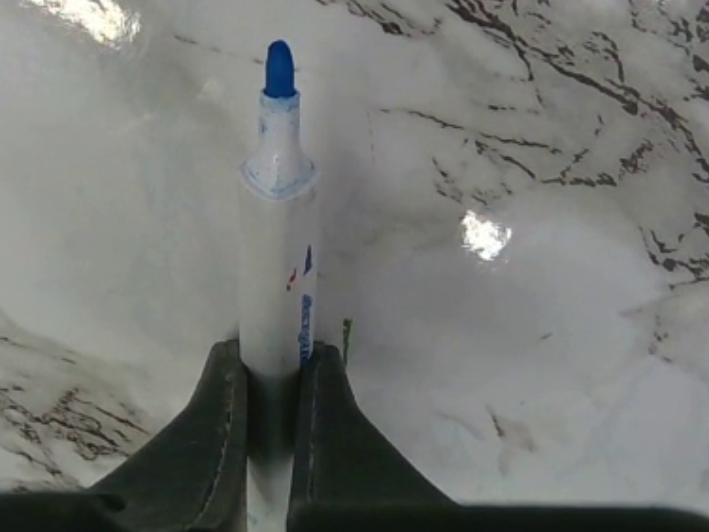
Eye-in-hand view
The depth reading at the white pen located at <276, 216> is 4.1 in.
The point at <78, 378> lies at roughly 6.1 in from the camera.
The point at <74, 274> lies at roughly 5.6 in from the camera.
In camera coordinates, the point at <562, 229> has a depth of 5.3 in.
